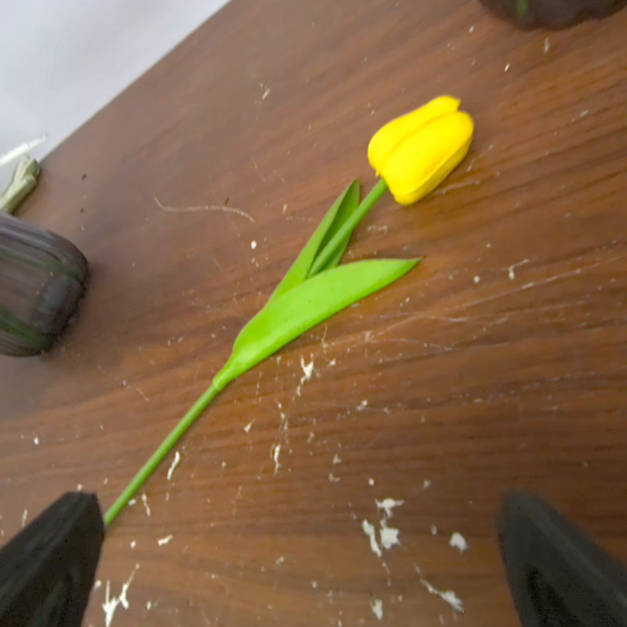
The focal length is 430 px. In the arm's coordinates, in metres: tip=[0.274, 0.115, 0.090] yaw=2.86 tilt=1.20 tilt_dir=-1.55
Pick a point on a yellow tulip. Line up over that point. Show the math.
Yellow tulip: pixel (421, 144)
Going straight down, the gripper lands at: (424, 551)
Offset right in the image ≈ 0.038 m
Offset up in the image ≈ 0.141 m
Image right, in the arm's axes = (cos(yaw), sin(yaw)) = (cos(2.86), sin(2.86)) = (-0.961, 0.278)
Image up, in the arm's axes = (-sin(yaw), cos(yaw)) = (-0.278, -0.961)
Move = offset right × image right + offset up × image up = 0.038 × (-0.961, 0.278) + 0.141 × (-0.278, -0.961) = (-0.076, -0.125) m
New position = tip + move = (0.274, 0.115) + (-0.076, -0.125) = (0.198, -0.010) m
Length of the move = √((-0.076)² + (-0.125)²) = 0.146 m
Already lined up (within 0.02 m)? 0.146 ≥ 0.02, so no
